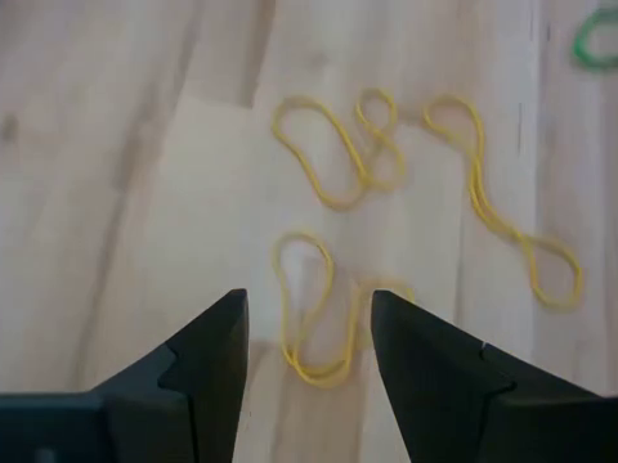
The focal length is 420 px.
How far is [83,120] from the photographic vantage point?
0.221 meters

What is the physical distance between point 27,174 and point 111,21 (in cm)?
10.5

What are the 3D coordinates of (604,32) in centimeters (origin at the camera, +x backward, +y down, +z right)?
(-30.4, -13.7, 20.3)

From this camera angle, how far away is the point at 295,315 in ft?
0.712

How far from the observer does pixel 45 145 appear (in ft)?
0.703

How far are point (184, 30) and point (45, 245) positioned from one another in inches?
5.87

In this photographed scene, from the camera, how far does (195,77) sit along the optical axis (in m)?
0.240

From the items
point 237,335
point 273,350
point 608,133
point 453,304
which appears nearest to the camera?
point 237,335

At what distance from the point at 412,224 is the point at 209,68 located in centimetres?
15.0

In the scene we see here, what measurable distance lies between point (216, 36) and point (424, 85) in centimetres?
13.2

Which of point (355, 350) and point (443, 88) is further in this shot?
point (443, 88)

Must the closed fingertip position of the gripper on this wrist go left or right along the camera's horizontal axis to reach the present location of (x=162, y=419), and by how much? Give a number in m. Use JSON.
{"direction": "left", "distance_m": 0.017}

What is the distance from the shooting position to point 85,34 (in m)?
0.234

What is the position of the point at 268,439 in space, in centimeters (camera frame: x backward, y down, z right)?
(-20.0, 10.1, -2.0)

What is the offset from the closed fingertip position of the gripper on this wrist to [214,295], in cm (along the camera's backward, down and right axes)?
(-10.2, 1.3, -5.0)

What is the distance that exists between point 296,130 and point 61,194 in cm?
13.4

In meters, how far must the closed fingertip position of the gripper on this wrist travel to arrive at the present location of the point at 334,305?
0.115

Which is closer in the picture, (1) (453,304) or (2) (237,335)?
(2) (237,335)

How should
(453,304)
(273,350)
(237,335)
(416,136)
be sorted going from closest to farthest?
(237,335), (273,350), (453,304), (416,136)

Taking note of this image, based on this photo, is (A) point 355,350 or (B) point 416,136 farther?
(B) point 416,136

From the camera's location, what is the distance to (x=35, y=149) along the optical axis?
0.697 feet

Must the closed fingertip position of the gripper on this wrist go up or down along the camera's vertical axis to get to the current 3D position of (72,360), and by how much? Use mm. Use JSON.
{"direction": "down", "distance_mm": 43}

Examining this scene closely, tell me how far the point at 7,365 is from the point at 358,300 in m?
0.177

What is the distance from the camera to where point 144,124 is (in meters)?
0.228

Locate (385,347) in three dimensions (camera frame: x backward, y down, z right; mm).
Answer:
(-97, 27, 17)

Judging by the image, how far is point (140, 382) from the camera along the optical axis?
0.059m

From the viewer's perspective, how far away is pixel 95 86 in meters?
0.228
